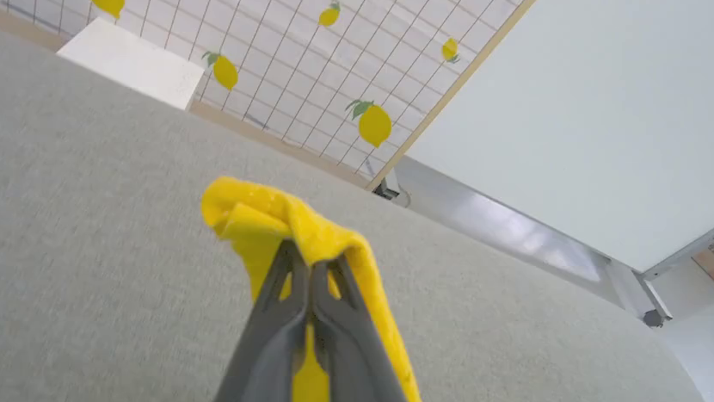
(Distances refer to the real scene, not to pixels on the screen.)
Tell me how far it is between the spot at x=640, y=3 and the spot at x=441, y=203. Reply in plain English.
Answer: Close to 66.9 centimeters.
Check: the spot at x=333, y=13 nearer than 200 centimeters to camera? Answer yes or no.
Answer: Yes.
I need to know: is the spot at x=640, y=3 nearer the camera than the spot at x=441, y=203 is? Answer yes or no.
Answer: Yes.
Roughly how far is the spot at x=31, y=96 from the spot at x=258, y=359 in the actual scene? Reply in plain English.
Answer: roughly 32.1 centimeters
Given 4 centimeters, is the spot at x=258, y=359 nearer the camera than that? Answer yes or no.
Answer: No.
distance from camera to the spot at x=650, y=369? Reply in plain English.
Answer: About 54.0 centimeters from the camera.
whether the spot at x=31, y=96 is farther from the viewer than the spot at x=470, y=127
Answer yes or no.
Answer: No.
